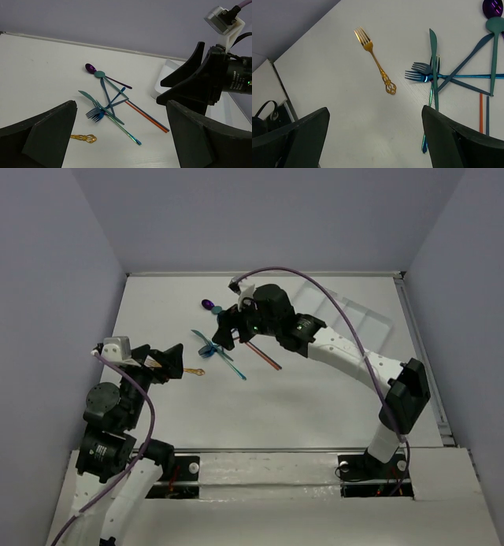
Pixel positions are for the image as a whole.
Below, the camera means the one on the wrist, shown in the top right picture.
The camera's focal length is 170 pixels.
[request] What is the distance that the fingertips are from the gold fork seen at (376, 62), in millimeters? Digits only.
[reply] 300
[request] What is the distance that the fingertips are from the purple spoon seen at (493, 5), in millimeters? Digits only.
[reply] 359
